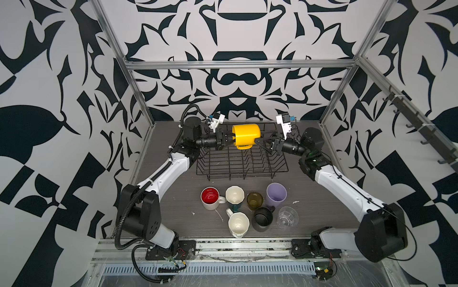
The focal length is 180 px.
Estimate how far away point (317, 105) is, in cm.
117.2
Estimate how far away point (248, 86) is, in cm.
107.9
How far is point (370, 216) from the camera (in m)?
0.419
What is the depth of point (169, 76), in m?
1.023
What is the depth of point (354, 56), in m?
0.935
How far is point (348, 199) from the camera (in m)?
0.487
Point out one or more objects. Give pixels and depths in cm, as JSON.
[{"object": "amber glass cup", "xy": [255, 200], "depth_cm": 87.6}, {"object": "cream faceted cup teal base", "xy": [235, 196], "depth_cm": 87.8}, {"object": "clear glass cup", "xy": [288, 218], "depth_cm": 83.1}, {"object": "cream ceramic mug", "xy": [238, 223], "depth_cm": 81.1}, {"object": "black mug", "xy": [261, 220], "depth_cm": 82.9}, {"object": "lilac plastic cup", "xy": [276, 192], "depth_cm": 81.4}]
